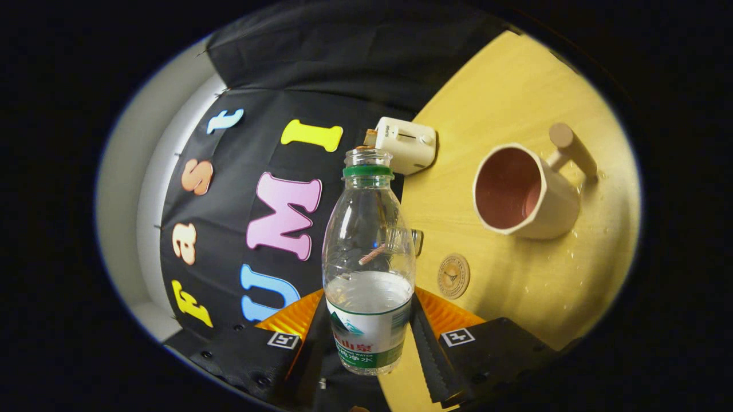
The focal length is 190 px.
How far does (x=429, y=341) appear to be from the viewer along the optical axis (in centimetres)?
6.8

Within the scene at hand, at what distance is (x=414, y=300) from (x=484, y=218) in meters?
0.095

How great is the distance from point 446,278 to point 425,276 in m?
0.093

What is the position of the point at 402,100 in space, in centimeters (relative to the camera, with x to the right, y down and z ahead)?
(16.8, -72.2, 85.4)

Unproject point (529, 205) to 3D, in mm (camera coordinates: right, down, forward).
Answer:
(176, -10, 155)

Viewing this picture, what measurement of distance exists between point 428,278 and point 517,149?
13.74 inches

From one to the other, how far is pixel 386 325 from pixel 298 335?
0.180ft

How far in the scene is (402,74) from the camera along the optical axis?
67.9 centimetres

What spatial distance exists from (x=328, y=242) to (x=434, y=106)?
0.706 m

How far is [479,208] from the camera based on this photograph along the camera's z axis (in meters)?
0.149

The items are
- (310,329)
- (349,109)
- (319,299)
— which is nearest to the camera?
(310,329)

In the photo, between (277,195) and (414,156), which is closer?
(414,156)

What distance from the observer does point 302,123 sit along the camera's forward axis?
79.6 centimetres

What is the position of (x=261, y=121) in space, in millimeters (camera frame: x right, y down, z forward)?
(-599, -579, 773)

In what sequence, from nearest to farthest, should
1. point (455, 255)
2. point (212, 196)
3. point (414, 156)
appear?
point (455, 255)
point (414, 156)
point (212, 196)

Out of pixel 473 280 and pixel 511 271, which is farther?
pixel 473 280

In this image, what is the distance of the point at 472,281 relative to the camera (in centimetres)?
24.3

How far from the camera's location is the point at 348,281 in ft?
0.326

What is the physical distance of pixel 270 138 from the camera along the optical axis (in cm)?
75.8

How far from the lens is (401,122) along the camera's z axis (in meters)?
0.423

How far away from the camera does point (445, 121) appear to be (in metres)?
0.459

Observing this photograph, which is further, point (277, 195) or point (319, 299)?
point (277, 195)

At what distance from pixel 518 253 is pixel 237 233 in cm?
89.2
